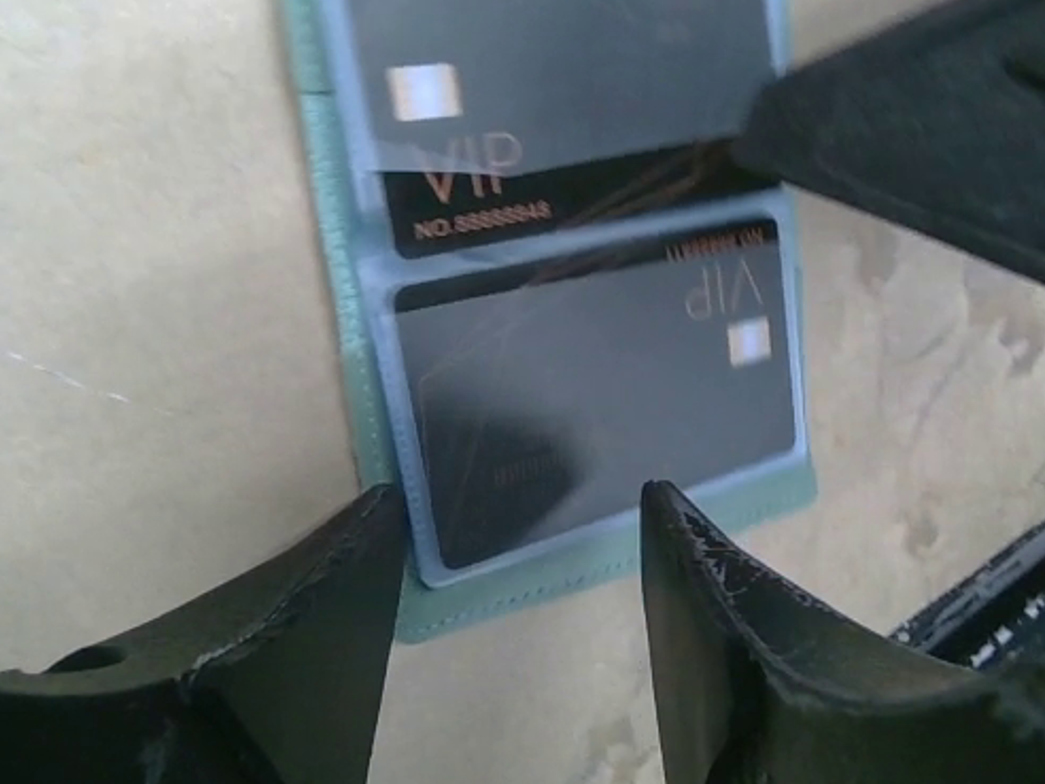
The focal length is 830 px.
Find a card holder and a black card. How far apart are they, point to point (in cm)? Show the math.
Card holder: at (536, 41), depth ≈ 14.8 cm
Black card: at (583, 377), depth ≈ 16.1 cm
Difference in the image plane ≈ 6.1 cm
Depth difference = 16.1 - 14.8 = 1.3 cm
Distance = √(difference in the image plane² + depth difference²) = √(6.1² + 1.3²) = 6.2 cm
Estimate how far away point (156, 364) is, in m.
0.132
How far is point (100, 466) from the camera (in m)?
0.130
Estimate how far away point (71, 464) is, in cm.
12.8
